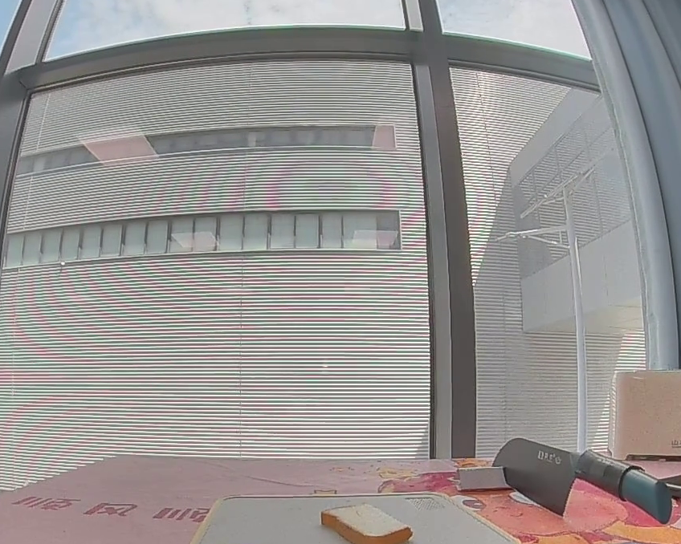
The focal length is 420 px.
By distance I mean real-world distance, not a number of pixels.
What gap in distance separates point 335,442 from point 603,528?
832mm

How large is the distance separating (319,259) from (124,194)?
0.637 meters

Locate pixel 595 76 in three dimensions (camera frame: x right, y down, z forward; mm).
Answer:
(885, -727, 1364)

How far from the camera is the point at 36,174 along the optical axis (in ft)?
4.087

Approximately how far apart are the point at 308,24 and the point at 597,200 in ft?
3.529

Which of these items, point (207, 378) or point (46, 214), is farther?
point (46, 214)

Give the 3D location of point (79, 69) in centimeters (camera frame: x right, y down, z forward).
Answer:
(-88.3, -76.5, 131.2)

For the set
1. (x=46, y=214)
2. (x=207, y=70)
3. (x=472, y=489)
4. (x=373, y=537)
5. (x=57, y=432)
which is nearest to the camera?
(x=373, y=537)

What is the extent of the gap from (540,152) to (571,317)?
51.2cm

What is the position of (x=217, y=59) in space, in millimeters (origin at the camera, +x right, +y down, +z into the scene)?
(-386, -716, 1338)

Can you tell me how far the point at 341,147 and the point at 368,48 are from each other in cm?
36.4

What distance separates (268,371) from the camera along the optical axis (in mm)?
1099

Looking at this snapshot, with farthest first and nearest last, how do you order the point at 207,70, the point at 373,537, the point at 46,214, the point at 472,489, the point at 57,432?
the point at 207,70 > the point at 46,214 > the point at 57,432 > the point at 472,489 > the point at 373,537

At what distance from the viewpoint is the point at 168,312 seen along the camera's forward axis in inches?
44.52

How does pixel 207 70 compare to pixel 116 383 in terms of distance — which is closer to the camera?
pixel 116 383

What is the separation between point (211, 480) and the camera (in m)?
0.502

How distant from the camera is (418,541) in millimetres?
279

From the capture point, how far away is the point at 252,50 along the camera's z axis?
4.346ft

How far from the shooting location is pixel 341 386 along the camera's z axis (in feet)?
3.588

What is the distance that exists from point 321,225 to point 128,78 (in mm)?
872

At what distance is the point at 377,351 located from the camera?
3.681ft

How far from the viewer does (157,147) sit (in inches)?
49.80

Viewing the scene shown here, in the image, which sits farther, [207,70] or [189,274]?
[207,70]
